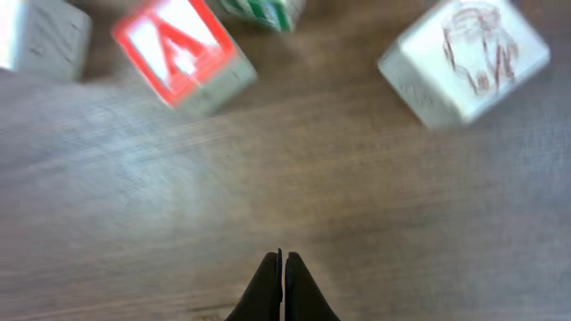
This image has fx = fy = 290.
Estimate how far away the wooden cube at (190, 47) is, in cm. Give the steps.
Physical size ≈ 2.9 cm
Opposite edges: (147, 81), (221, 25)
Size in the image = √((221 - 147)² + (81 - 25)²) = 93 px
Depth = focal length × physical size / size in the image = 290 × 2.9 / 93 = 9.0 cm
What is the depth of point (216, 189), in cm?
12.3
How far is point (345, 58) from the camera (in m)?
0.114
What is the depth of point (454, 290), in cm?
11.6
